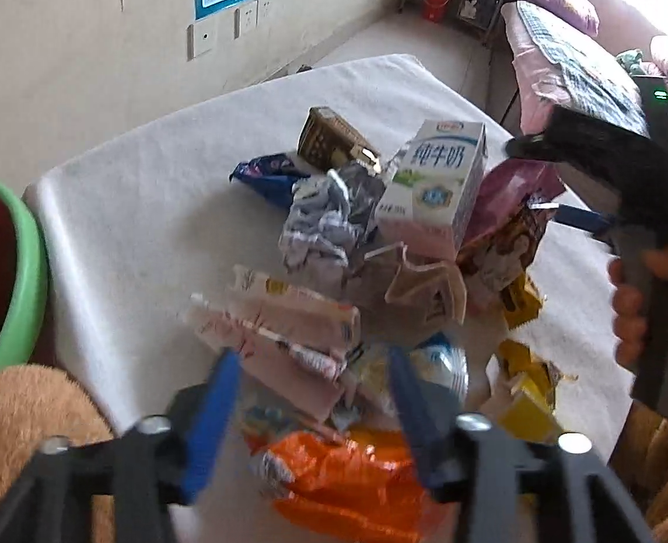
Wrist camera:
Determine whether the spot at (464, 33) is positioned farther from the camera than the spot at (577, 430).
yep
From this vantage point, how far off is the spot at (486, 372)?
Somewhere near 24.2cm.
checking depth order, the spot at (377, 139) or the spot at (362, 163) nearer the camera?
The spot at (362, 163) is closest.
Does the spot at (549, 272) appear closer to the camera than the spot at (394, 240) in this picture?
nope
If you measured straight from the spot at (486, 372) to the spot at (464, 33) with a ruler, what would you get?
Looks like 259.0cm.
